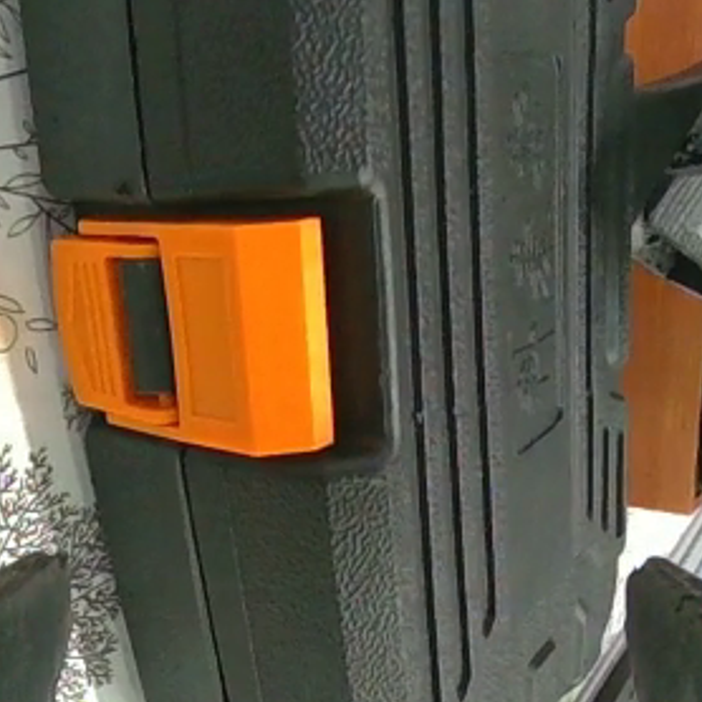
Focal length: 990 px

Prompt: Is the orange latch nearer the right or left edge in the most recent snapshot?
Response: left

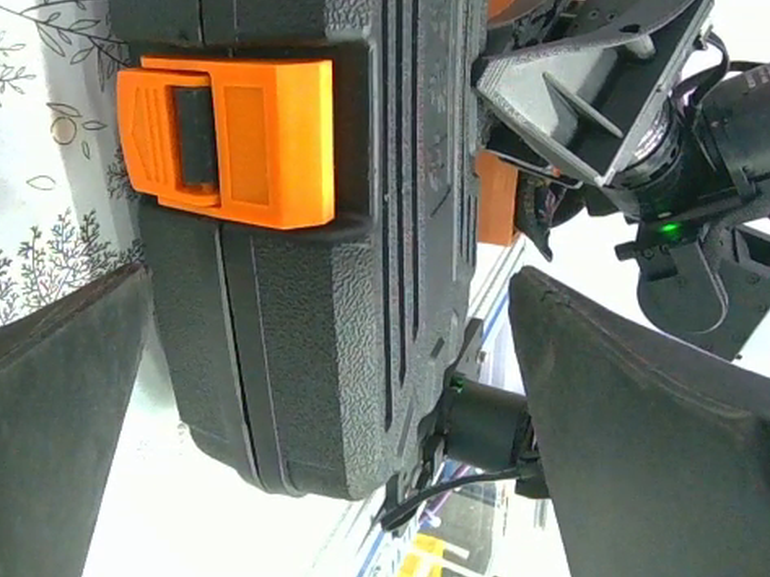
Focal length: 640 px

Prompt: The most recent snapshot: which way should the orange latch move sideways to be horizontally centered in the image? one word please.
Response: right

